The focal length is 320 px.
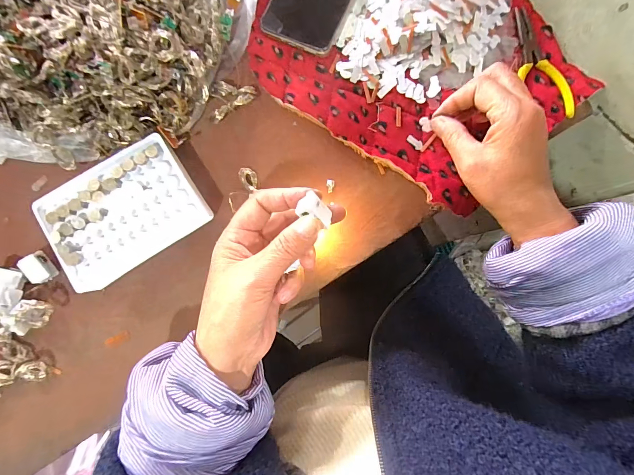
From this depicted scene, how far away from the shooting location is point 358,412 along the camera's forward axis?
11.17 inches

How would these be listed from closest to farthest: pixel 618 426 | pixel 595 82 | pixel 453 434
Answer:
1. pixel 453 434
2. pixel 618 426
3. pixel 595 82

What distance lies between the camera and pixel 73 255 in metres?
0.28

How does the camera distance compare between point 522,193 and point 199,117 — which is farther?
point 199,117

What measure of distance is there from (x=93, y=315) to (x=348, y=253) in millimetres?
254

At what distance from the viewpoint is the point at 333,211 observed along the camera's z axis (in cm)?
24.9

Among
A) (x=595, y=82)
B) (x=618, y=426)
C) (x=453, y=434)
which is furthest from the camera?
(x=595, y=82)

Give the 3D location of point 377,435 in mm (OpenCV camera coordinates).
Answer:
(49, 158, 248)

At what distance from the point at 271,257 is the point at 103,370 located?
8.66 inches

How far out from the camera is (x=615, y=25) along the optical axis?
28.7cm

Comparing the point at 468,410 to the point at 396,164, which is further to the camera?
the point at 396,164

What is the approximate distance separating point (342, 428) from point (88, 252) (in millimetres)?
279

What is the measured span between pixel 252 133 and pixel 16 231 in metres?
0.25

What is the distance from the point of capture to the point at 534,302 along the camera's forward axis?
0.26m

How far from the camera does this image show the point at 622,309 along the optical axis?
23.4 centimetres

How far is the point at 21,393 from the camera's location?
11.75 inches

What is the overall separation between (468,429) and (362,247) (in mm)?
168

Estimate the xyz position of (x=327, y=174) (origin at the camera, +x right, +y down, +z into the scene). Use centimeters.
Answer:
(1.1, -6.3, 32.2)

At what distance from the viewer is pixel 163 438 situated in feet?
0.70

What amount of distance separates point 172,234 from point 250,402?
0.16 metres

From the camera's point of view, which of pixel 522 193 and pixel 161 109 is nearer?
pixel 522 193

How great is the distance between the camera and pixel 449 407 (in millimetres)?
222

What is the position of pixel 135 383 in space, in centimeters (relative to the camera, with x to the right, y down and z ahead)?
(-13.3, 10.7, 23.2)
